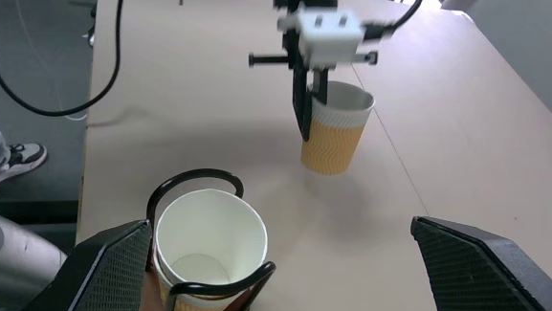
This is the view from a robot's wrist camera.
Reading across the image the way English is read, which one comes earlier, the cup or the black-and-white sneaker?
the black-and-white sneaker
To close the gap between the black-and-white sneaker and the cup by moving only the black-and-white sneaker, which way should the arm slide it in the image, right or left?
right
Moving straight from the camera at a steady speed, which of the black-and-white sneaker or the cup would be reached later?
the black-and-white sneaker
